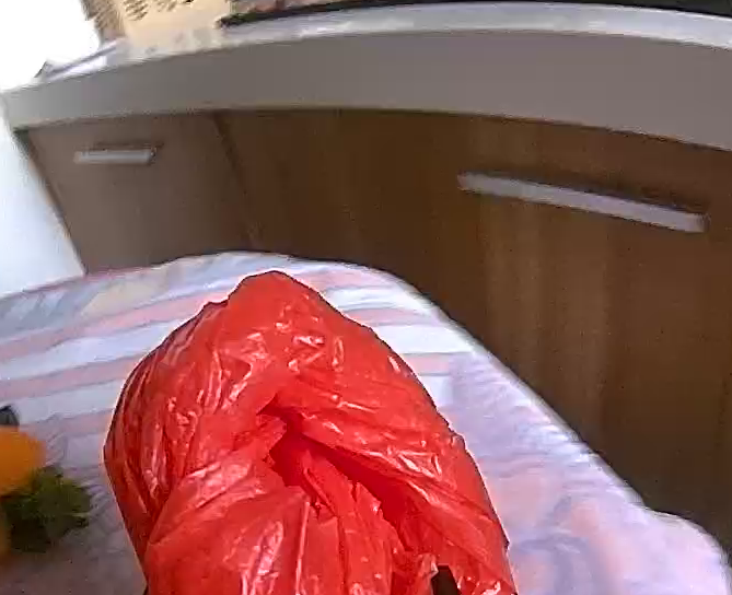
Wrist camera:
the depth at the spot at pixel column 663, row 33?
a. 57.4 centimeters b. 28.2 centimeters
b

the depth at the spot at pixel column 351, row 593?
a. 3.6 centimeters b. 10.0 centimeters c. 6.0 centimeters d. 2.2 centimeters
b

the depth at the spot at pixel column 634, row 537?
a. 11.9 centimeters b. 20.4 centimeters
b

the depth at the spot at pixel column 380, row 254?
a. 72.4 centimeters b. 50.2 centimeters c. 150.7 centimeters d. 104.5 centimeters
b

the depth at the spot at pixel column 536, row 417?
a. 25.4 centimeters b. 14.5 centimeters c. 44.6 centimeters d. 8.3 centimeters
a

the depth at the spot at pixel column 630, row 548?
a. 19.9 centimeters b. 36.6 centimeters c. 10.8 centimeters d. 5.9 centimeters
a

